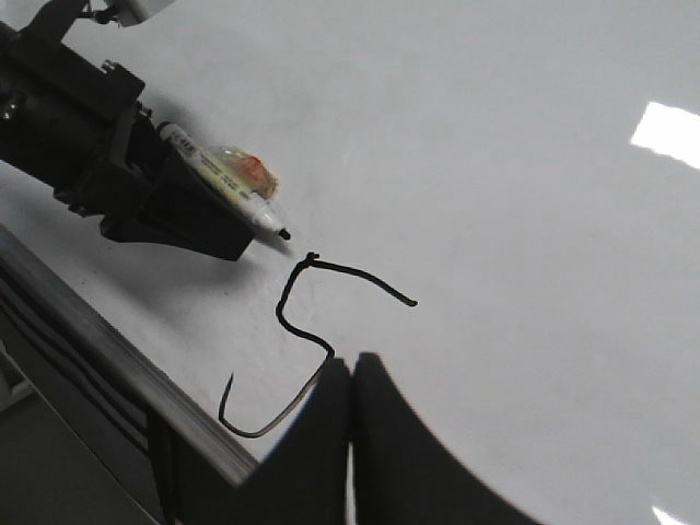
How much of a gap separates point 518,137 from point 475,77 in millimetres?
46

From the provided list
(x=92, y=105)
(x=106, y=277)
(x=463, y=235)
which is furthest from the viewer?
(x=106, y=277)

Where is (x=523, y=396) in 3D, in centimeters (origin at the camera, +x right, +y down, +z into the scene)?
(8.5, 7.3, 27.1)

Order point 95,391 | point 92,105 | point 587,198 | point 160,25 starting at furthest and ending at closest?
point 95,391 > point 160,25 > point 587,198 > point 92,105

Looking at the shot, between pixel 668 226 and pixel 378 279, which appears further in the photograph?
pixel 378 279

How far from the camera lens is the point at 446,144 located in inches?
12.23

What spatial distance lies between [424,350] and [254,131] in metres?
0.18

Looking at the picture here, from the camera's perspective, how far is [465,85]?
313 millimetres

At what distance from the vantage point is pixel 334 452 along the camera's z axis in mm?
77

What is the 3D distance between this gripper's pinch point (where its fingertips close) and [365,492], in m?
0.04

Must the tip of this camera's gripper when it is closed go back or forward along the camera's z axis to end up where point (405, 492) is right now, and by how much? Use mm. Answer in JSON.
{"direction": "back", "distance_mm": 51}

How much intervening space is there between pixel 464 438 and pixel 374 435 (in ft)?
0.70

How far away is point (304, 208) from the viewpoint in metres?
0.34

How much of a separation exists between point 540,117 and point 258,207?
16.7cm

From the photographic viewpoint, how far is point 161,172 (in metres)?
0.26

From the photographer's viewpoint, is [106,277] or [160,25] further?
[160,25]

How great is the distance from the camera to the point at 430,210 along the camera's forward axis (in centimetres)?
30.7

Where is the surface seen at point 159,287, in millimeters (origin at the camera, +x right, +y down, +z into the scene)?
(-131, 24, 362)

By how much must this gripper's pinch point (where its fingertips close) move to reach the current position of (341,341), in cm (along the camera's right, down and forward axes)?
(-0.8, 2.1, 19.3)

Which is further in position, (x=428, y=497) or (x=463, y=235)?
(x=463, y=235)

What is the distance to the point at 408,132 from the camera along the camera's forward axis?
321 millimetres

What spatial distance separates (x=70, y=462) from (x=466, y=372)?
1245 mm

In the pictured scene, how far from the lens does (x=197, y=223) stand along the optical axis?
0.28 m

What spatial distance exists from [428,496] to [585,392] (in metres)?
0.22

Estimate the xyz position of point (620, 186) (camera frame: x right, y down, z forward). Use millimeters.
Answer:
(135, -33, 273)

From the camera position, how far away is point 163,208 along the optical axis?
0.26 meters

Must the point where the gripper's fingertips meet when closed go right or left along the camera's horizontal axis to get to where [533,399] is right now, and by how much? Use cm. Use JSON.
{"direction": "right", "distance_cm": 8.9}
